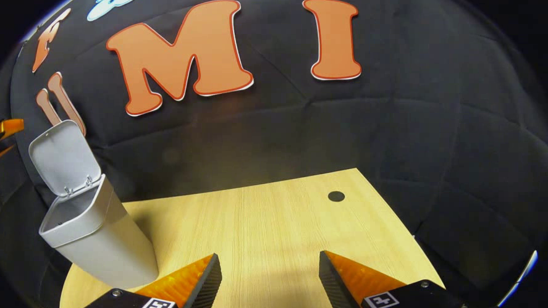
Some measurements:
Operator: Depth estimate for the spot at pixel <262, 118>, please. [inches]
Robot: Around 22.6 in
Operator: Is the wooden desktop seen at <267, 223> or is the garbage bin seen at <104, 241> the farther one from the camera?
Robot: The wooden desktop
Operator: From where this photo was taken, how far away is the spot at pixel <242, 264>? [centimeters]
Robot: Around 41.8 cm
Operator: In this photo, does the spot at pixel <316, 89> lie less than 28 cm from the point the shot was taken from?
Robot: No
